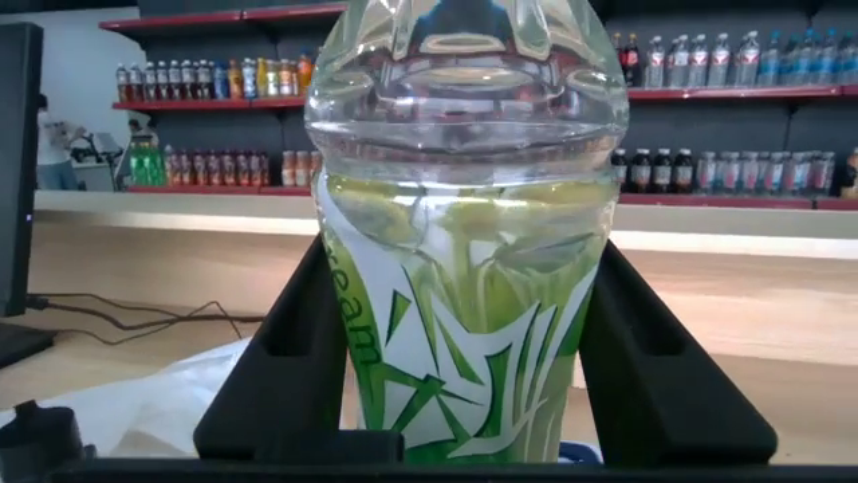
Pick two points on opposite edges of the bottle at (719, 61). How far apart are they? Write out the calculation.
Actual size ≈ 20.5 cm
Edge pixels: (715, 88), (725, 34)
Size in pixels = √((725 - 715)² + (88 - 34)²) = 55 px
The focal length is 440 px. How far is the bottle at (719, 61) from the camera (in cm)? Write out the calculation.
Depth = focal length · actual size / size in pixels = 440 · 20.5 / 55 = 164.0 cm
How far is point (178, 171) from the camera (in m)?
2.045
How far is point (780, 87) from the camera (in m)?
1.665
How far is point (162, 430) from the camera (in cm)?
34.4
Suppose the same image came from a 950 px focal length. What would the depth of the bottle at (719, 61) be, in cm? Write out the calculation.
Depth = focal length · actual size / size in pixels = 950 · 20.5 / 55 = 354.1 cm
